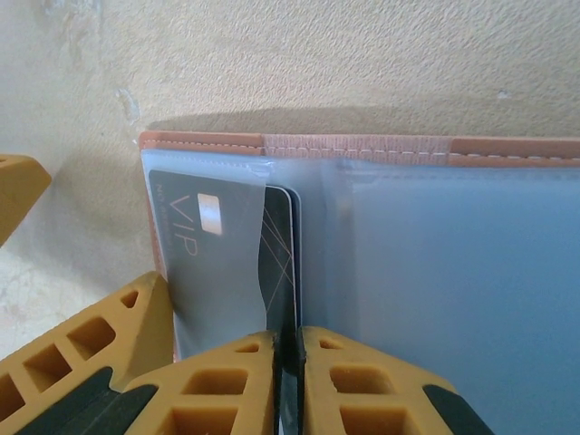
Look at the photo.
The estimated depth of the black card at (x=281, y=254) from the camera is 92mm.
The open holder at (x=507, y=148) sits 69mm from the camera.
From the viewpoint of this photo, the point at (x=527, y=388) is 75mm away.
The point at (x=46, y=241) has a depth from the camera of 197mm.
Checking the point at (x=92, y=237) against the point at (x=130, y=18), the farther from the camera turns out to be the point at (x=92, y=237).
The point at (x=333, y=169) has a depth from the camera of 85mm.
